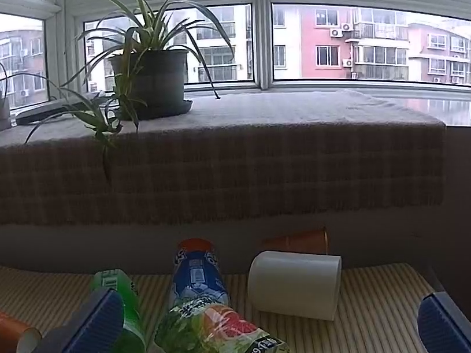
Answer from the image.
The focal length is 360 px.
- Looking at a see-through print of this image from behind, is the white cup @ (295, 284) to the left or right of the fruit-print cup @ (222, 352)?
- left
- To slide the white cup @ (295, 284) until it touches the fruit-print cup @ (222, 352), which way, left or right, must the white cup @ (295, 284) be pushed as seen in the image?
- left
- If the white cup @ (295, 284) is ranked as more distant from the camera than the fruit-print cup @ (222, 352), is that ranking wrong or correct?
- correct
